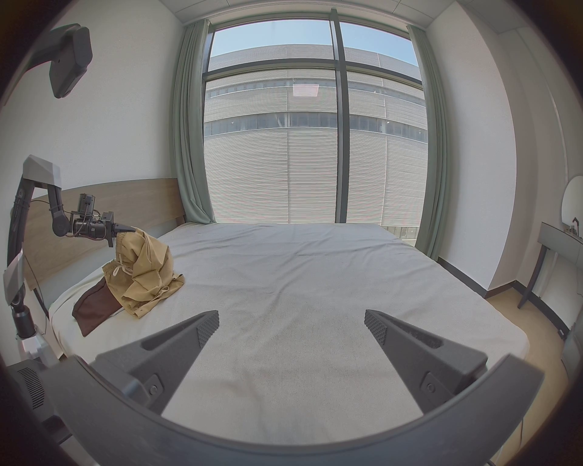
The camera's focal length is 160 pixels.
Give the depth of the spot at column 430, row 189 relative to the camera.
about 1.18 m
Find which of the spot at column 260, row 292 and the spot at column 244, row 182 lies farther from the camera.
the spot at column 244, row 182
what depth is the spot at column 399, row 197 at
about 1.37 m
Depth reading at the spot at column 368, row 171?
about 1.33 m
What's the depth of the spot at column 400, row 164 in this frame?
about 1.28 m
In this picture, how far from the camera is the spot at column 378, row 147?
about 1.26 m
